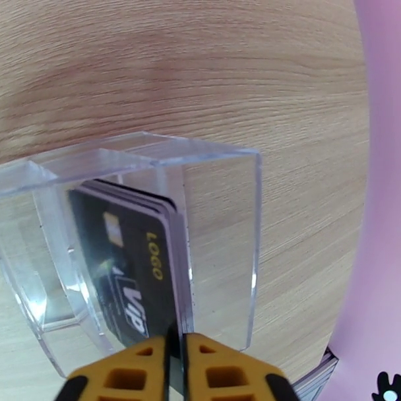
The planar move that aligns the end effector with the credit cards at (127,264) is 0.02 metres left and 0.02 metres up.
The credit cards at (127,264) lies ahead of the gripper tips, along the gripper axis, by 0.02 metres.
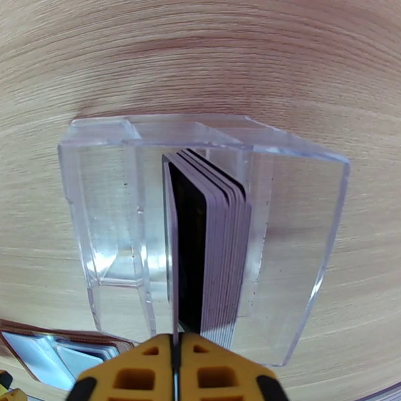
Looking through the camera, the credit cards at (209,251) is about 0.09 metres away.
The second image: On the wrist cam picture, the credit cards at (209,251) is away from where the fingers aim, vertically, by 0.03 metres up.
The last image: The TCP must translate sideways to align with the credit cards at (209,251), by 0.01 metres right.
